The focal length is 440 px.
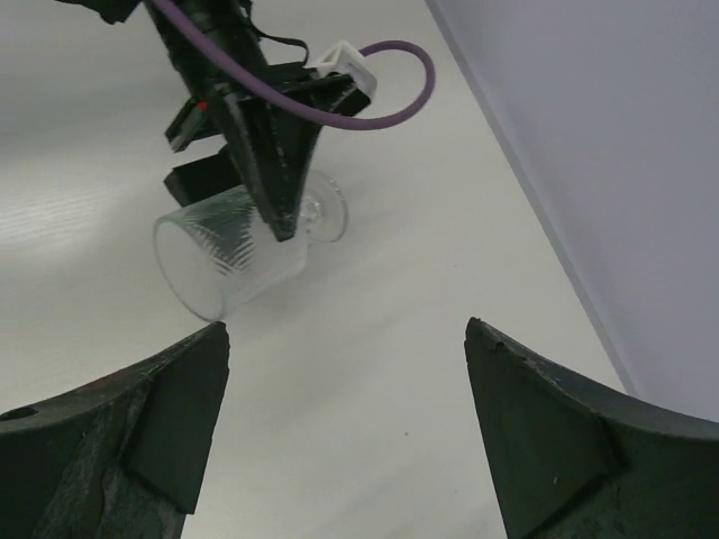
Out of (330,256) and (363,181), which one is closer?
(330,256)

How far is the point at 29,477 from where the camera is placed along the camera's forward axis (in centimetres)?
5.7

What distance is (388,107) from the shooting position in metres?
0.56

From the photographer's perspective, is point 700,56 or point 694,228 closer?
point 700,56

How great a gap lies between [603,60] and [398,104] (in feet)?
0.79

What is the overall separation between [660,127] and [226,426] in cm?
54.6

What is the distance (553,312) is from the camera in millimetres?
576

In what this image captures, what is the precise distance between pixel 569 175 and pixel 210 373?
1.910 feet

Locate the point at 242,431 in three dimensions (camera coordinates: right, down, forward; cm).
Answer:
(-10.9, 14.7, 40.7)

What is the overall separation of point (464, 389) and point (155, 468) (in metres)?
0.45

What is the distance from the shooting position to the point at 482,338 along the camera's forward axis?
5.18 inches

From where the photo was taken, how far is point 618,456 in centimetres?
6.5

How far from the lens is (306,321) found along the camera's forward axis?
1.491 ft

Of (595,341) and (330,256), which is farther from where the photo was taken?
(595,341)

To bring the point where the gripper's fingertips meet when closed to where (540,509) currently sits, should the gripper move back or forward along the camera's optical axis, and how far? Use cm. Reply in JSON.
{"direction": "back", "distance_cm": 5.8}

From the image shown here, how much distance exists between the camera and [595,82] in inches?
20.20

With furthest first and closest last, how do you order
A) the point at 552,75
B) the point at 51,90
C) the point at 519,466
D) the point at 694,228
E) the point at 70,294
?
the point at 552,75 → the point at 694,228 → the point at 51,90 → the point at 70,294 → the point at 519,466

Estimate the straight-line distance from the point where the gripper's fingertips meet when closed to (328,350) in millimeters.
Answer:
314

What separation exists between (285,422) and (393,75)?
450 mm

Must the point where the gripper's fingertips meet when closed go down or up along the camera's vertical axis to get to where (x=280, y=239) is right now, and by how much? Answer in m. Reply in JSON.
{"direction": "up", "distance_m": 0.040}

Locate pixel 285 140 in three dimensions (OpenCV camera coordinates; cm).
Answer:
(-4.3, -7.8, 25.8)

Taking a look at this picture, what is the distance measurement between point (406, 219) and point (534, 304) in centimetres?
20.3

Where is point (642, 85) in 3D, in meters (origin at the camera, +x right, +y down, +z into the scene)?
(0.308, -0.205, 0.475)

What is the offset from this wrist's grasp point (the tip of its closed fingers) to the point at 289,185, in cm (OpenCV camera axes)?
(-3.7, -7.1, 10.7)

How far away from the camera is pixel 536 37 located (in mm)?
554

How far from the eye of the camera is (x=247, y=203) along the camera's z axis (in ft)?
0.85

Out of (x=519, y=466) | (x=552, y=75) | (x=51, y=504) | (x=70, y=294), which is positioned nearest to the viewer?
(x=51, y=504)
